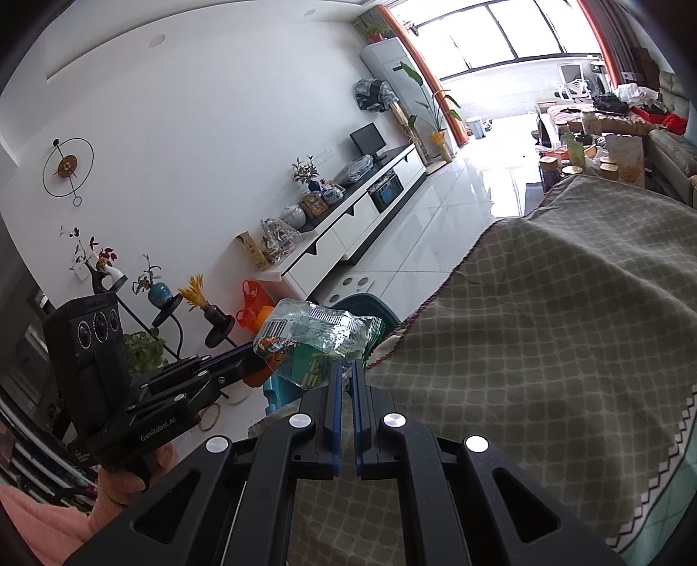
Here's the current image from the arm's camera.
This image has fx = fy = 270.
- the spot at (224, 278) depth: 1.6 metres.
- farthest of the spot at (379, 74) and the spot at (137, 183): The spot at (379, 74).
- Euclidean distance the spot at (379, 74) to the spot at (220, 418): 3.7 metres.
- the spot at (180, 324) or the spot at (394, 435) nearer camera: The spot at (394, 435).
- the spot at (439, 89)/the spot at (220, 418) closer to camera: The spot at (220, 418).
